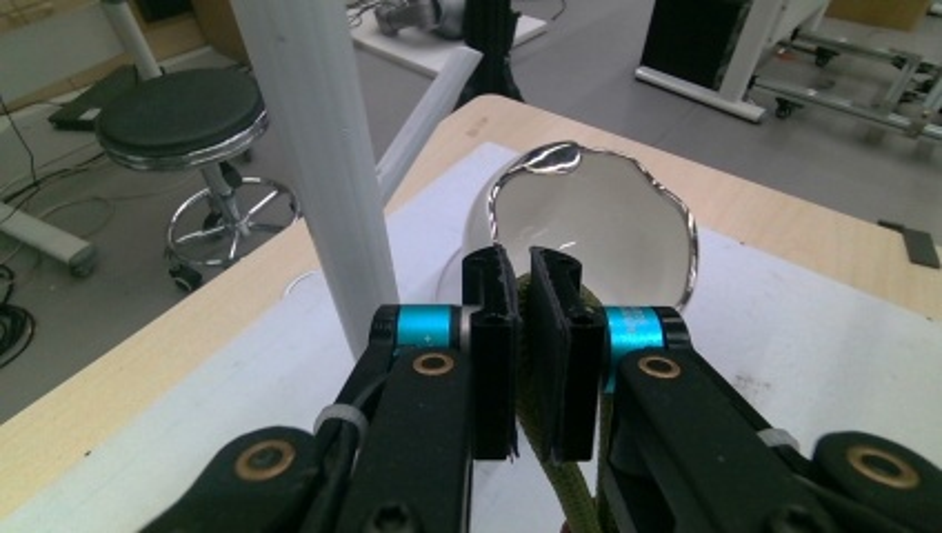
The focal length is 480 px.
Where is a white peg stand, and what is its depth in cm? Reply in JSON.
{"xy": [323, 156], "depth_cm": 10.6}
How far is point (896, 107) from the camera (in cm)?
164.2
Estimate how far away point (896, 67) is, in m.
1.882
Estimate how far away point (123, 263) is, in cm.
127.6
